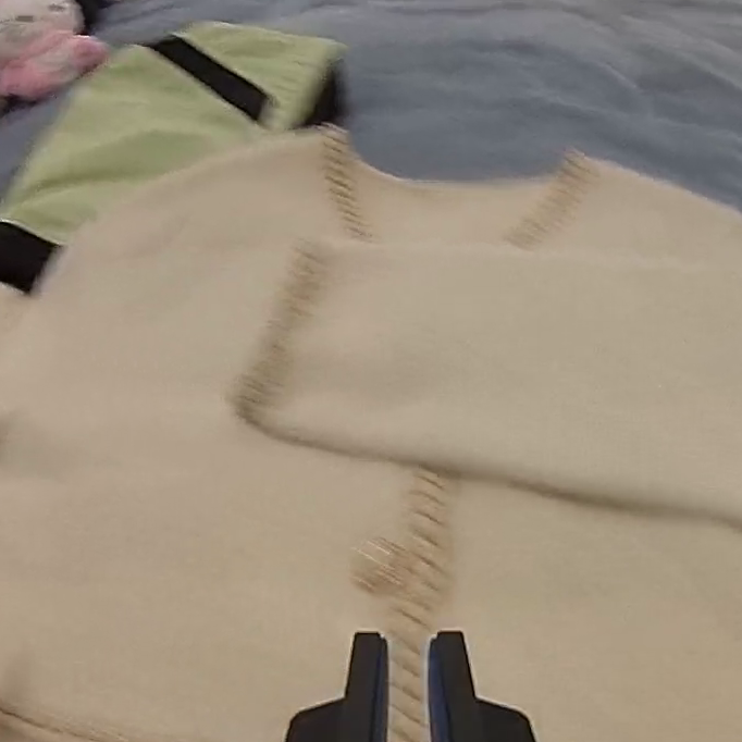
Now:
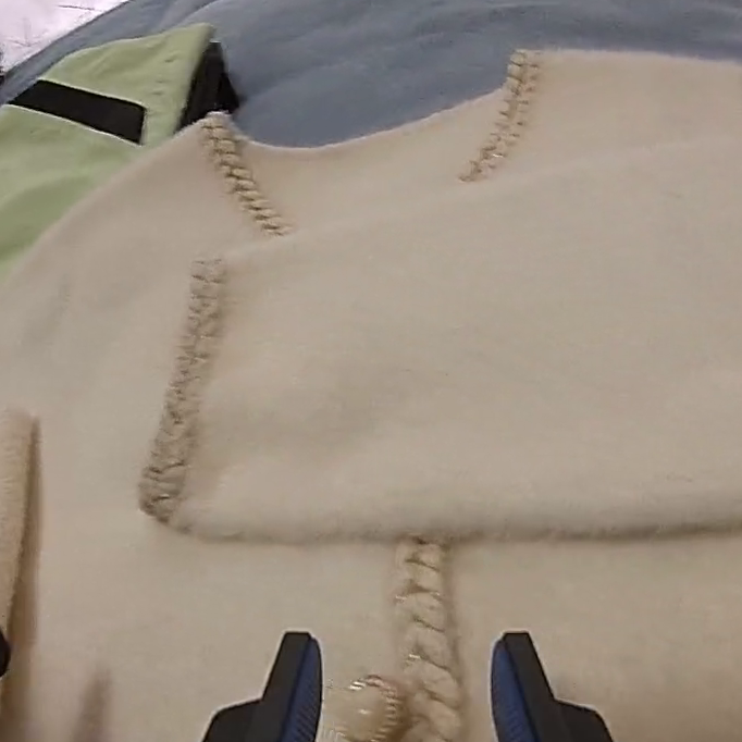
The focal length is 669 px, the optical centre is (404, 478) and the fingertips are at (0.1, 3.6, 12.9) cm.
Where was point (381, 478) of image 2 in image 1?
[415, 425]
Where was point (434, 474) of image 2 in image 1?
[453, 432]
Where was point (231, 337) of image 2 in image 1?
[321, 304]
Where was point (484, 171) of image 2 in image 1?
[526, 240]
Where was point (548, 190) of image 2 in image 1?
[568, 268]
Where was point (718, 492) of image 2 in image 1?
[640, 487]
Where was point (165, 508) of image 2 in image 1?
[249, 407]
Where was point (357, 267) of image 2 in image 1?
[423, 282]
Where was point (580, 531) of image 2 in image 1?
[547, 488]
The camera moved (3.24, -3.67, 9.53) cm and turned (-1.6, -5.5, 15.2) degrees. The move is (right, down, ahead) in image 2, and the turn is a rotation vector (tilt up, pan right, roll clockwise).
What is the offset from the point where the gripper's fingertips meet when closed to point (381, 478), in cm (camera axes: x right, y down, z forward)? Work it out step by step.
Match in image 1: (415, 425)
Lens distortion: small
Corrected for the turn = (415, 425) rotated by (1.6, 5.5, -15.2) degrees = (462, 396)
Shift in y = 396 - 478 = -82 px
Pixels from centre = 396 - 478 = -82 px
Depth = (focal length * move down - pixels from centre * move ahead) / shift = (669 * (-3.67) - (-82) * 9.53) / (-82) = (-2455.23 - (-781.46)) / (-82) = -1673.77 / (-82) = 20.4 cm
Right of the camera = (x - centre x) * depth / focal length = (381 - 404) * 20.4 / 669 = -0.7 cm
Down from the camera = (y - centre y) * depth / focal length = (478 - 478) * 20.4 / 669 = 0.0 cm
From the fingertips = (right, down, depth) - fingertips = (-0.7, 0.0, 20.4) - (0.1, 3.6, 12.9) = (-0.8, -3.6, 7.5) cm
Is that point where the fingertips would close? no
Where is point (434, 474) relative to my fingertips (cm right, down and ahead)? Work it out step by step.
Match in image 1: (453, 432)
Lens distortion: small
Corrected for the turn = (453, 432) rotated by (1.6, 5.5, -15.2) degrees = (501, 393)
Shift in y = 393 - 474 = -81 px
Pixels from centre = 393 - 478 = -85 px
Depth = (focal length * move down - pixels from centre * move ahead) / shift = (669 * (-3.67) - (-85) * 9.53) / (-81) = (-2455.23 - (-810.05)) / (-81) = -1645.18 / (-81) = 20.3 cm
Right of the camera = (x - centre x) * depth / focal length = (434 - 404) * 20.3 / 669 = 0.9 cm
Down from the camera = (y - centre y) * depth / focal length = (474 - 478) * 20.3 / 669 = -0.1 cm
From the fingertips = (right, down, depth) - fingertips = (0.9, -0.1, 20.3) - (0.1, 3.6, 12.9) = (0.8, -3.7, 7.4) cm
Is that point where the fingertips would close? no
